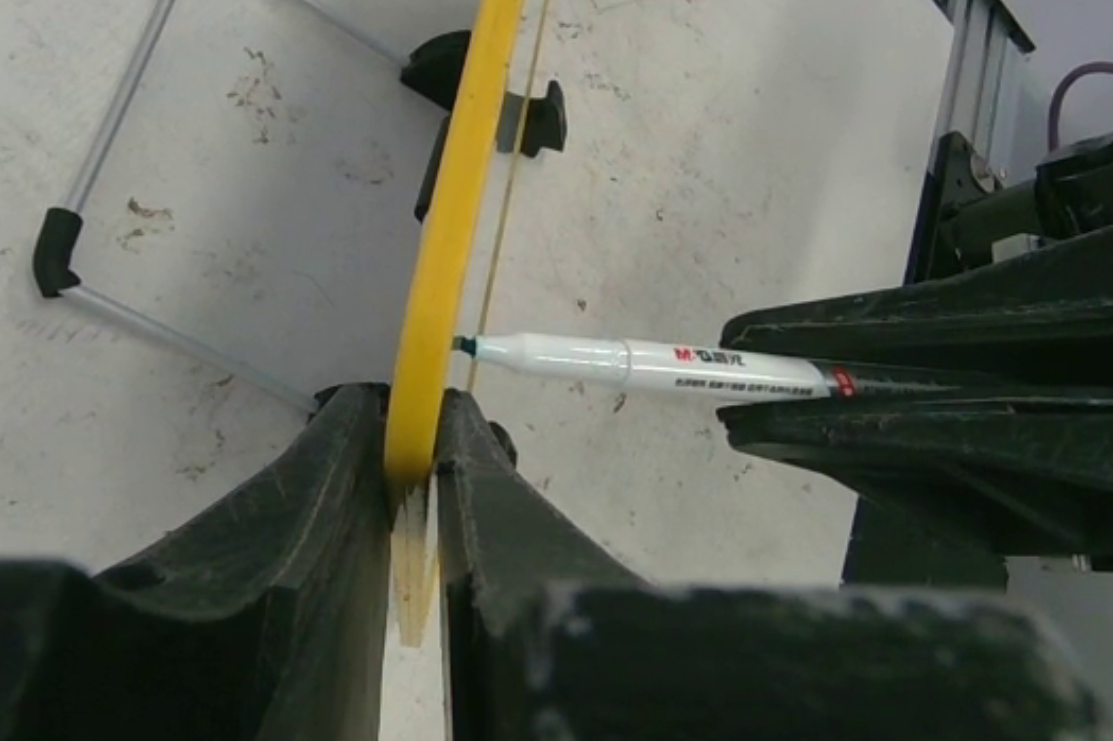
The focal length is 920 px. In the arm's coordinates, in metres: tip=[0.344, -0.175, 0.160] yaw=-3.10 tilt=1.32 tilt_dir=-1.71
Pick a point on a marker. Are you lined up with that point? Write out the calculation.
Marker: at (742, 376)
Where the gripper would land if lowered straight down: (134, 517)
Offset right in the picture ≈ 0.065 m
Offset up in the picture ≈ 0.012 m
Picture right, in the arm's axes = (cos(yaw), sin(yaw)) = (cos(-3.10), sin(-3.10)) = (-0.999, -0.042)
Picture up, in the arm's axes = (-sin(yaw), cos(yaw)) = (0.042, -0.999)
Move = offset right × picture right + offset up × picture up = 0.065 × (-0.999, -0.042) + 0.012 × (0.042, -0.999) = (-0.064, -0.015) m
Goal = tip + move = (0.344, -0.175) + (-0.064, -0.015) = (0.280, -0.190) m
Distance to move = √((-0.064)² + (-0.015)²) = 0.066 m
Lined up (within 0.02 m)? 0.066 ≥ 0.02, so no
